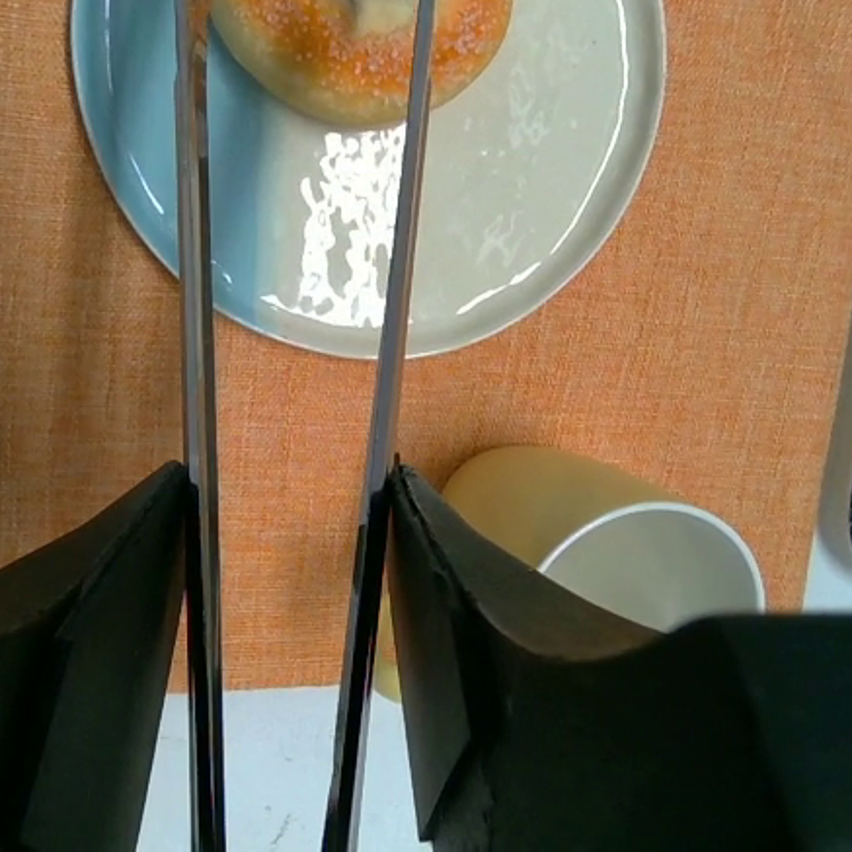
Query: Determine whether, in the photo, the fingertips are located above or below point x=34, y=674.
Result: Above.
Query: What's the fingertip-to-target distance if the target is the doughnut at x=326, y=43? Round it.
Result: 6in.
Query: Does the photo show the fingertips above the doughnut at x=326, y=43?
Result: No.
